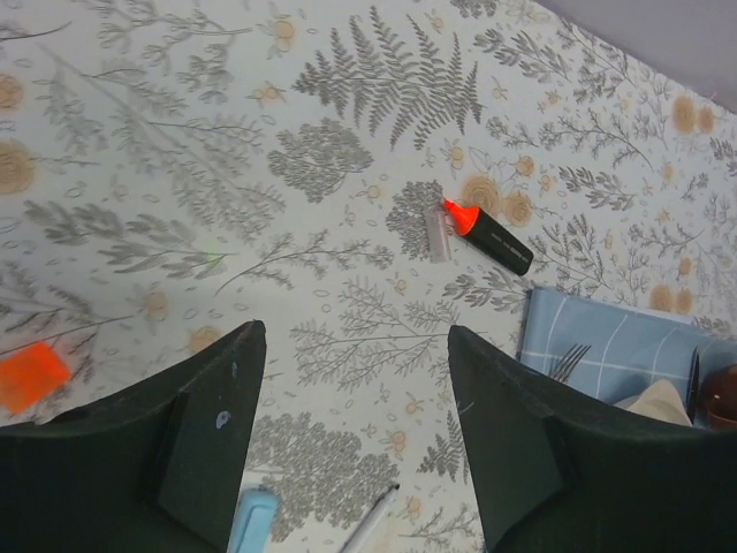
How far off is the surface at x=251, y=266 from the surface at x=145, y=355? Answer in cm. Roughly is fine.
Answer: 8 cm
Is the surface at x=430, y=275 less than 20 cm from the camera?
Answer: No
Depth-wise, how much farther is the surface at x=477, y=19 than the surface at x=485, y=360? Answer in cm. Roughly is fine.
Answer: 25 cm
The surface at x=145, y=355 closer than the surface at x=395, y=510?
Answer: Yes
